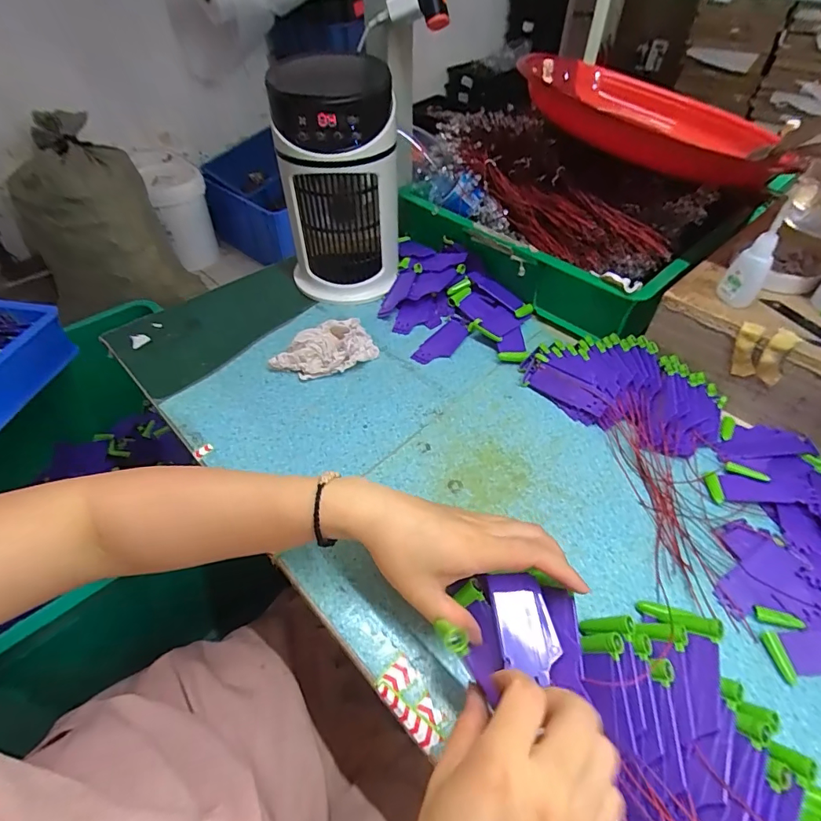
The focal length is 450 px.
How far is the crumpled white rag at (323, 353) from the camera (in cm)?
50.4
